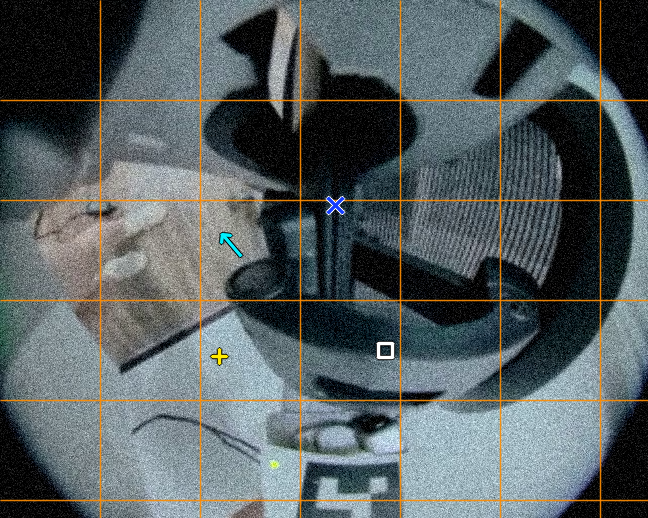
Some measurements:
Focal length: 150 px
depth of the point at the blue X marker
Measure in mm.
60
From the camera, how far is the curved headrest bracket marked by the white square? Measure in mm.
34
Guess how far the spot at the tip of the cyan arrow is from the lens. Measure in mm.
801
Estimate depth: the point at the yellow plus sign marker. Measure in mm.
648
